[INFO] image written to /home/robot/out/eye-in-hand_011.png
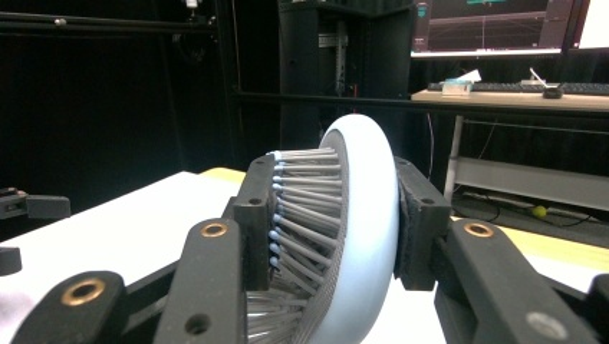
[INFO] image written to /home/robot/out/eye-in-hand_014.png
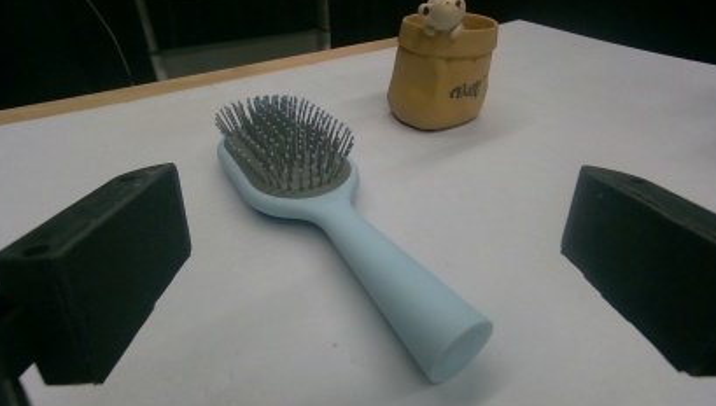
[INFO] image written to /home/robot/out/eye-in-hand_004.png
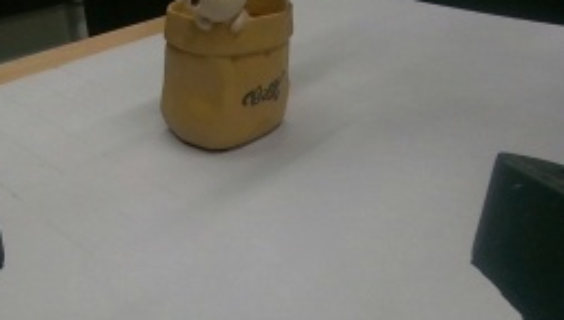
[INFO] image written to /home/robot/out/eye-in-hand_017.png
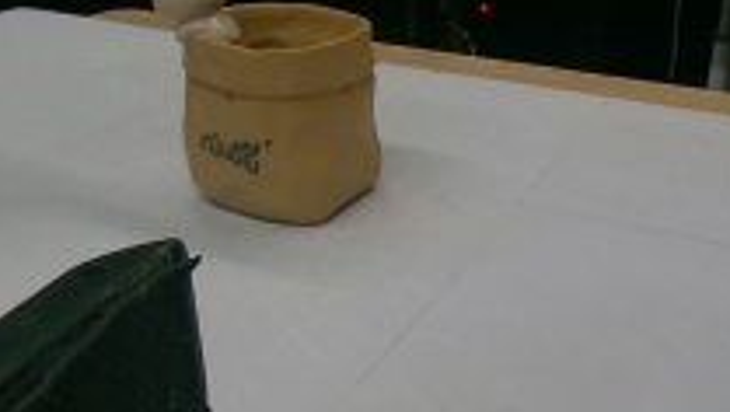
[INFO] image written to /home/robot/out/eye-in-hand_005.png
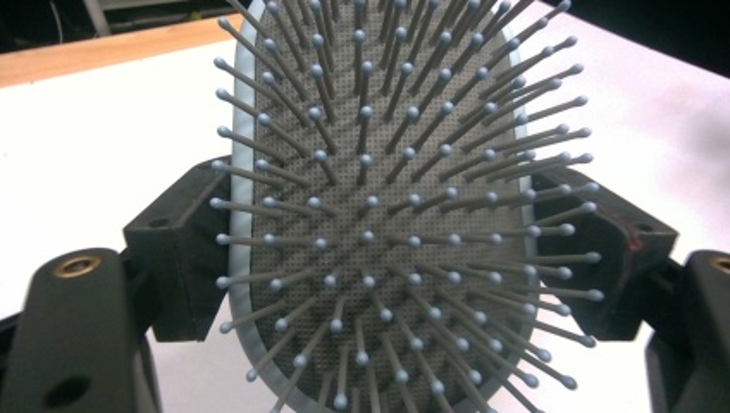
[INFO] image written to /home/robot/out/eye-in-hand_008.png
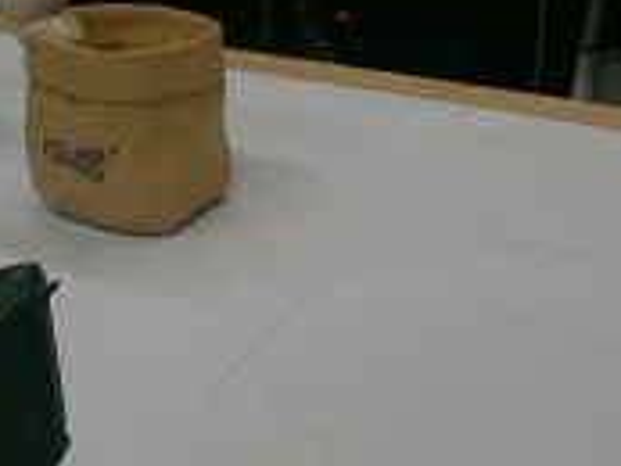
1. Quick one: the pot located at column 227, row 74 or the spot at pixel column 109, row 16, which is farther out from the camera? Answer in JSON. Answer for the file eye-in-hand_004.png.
{"result": "spot at pixel column 109, row 16"}
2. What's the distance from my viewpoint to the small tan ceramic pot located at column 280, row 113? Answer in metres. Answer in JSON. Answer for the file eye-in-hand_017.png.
{"result_m": 0.309}
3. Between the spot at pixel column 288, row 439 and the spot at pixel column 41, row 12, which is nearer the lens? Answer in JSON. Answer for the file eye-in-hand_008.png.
{"result": "spot at pixel column 288, row 439"}
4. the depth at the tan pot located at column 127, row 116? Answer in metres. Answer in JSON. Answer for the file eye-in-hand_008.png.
{"result_m": 0.300}
